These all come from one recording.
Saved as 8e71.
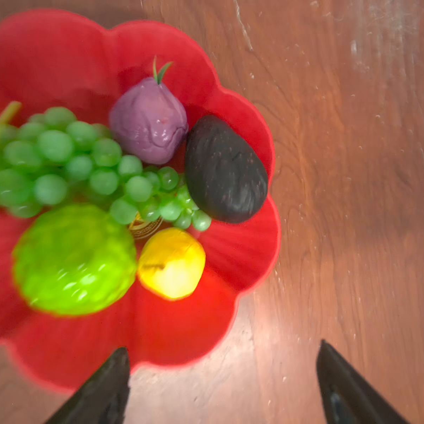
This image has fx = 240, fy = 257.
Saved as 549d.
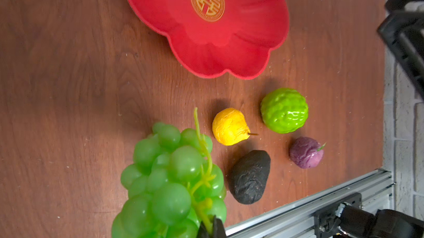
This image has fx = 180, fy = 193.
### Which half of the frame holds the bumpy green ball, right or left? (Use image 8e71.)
left

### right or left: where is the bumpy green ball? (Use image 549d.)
right

